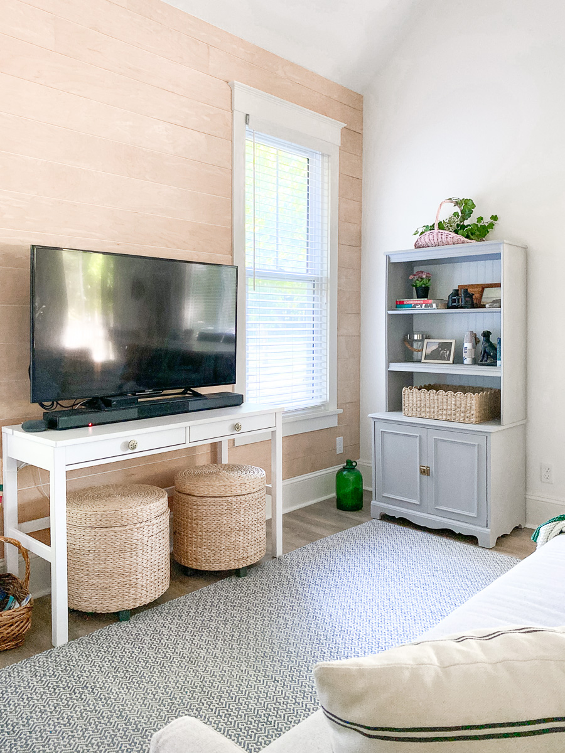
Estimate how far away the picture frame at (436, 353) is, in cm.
368.8
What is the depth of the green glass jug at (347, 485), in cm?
378.3
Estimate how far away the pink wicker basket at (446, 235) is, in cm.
347.3
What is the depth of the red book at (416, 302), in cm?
364.3
